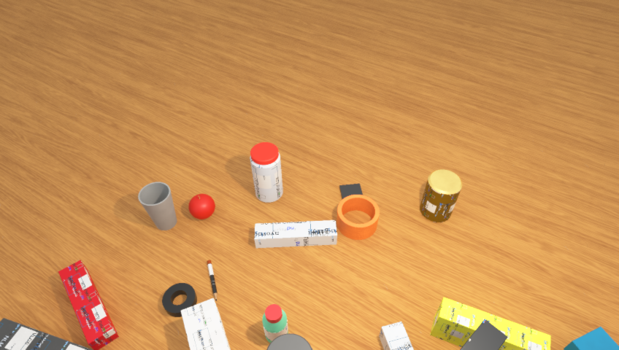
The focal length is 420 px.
Checking the bottle at (274, 322) against the cup at (160, 210), the farther from the camera turns out to be the cup.
Seen from the camera, point (183, 52) lies further off than point (233, 223) by about 522 mm.
How much farther point (463, 166) is than point (500, 323) from the camera: 374 mm.
The scene depth at point (264, 241) is 921 mm.
The estimated distance from the bottle at (274, 322) to point (569, 208) is 759 mm.
The photo places point (569, 208) at a depth of 1010 mm.
